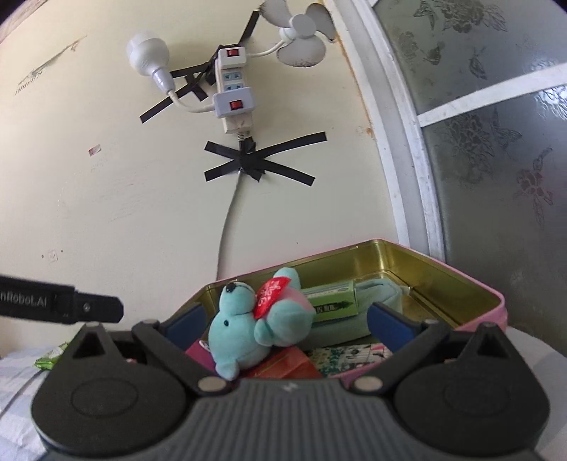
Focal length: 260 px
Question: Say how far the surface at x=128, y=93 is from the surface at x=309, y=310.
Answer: 0.531 m

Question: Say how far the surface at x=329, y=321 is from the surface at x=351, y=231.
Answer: 0.276 m

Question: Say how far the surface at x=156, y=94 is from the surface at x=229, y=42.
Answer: 0.180 m

